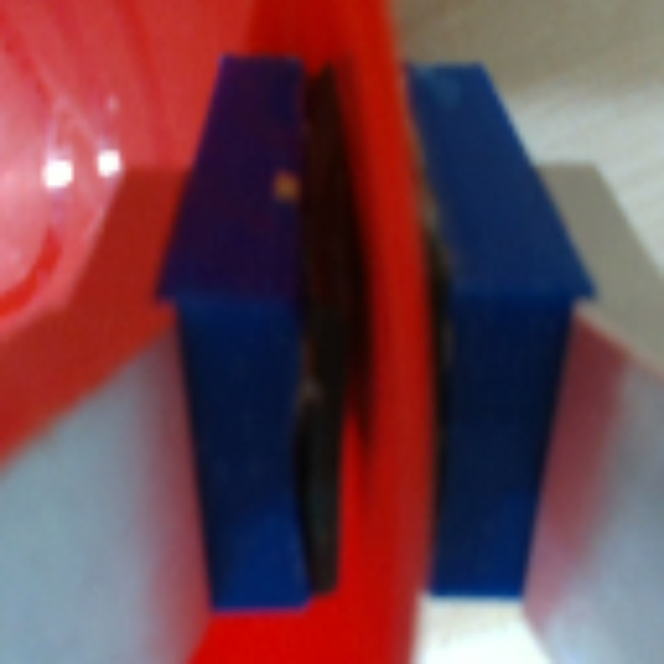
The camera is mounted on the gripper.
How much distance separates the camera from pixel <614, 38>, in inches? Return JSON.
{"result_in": 3.6}
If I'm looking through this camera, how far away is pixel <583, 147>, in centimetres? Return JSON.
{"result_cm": 9.5}
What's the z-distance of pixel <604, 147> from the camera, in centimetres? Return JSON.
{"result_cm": 9.5}
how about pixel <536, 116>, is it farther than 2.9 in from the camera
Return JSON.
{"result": true}
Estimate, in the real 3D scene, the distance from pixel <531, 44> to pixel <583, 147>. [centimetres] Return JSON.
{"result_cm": 1.4}
